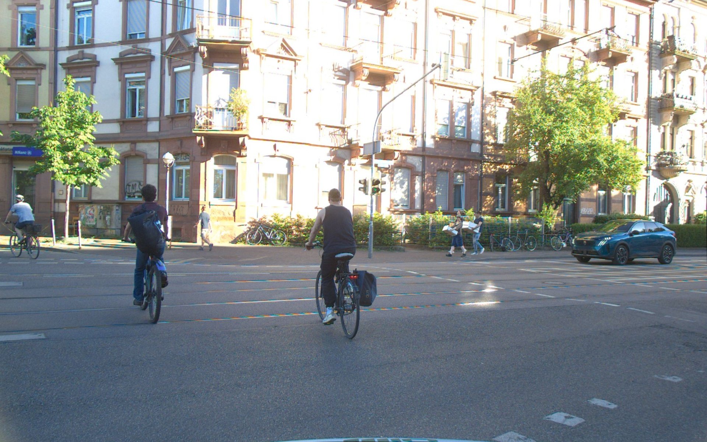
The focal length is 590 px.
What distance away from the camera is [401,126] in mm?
30591

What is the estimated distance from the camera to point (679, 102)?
40239 millimetres

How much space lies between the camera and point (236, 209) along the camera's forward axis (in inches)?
1030

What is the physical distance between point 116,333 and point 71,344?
2.31ft

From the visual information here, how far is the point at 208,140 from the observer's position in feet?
85.3

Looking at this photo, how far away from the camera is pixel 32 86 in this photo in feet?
100.0

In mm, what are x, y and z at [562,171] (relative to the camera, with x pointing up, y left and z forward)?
(2198, -10211, 29926)

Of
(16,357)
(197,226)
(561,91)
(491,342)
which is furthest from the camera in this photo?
(561,91)

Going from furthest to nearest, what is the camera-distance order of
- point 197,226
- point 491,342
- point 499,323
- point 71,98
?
point 71,98, point 197,226, point 499,323, point 491,342

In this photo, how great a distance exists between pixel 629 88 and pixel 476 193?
15.3 m

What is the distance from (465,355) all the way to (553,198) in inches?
1031

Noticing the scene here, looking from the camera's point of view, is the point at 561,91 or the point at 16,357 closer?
the point at 16,357

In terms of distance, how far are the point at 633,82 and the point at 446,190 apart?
17.6 metres

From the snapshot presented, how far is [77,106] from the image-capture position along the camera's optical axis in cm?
2491

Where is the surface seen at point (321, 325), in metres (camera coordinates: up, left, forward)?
(-1.36, 0.50, 7.90)

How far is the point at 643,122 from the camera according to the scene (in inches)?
1585

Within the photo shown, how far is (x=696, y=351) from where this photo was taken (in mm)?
7285

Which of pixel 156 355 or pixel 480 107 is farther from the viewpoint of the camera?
pixel 480 107

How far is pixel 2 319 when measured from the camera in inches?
306

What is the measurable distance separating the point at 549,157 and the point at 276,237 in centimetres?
1461

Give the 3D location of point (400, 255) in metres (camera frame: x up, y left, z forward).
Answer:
(-1.44, -1.65, 23.67)

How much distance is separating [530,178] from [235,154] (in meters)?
15.1

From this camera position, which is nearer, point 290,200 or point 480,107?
point 290,200
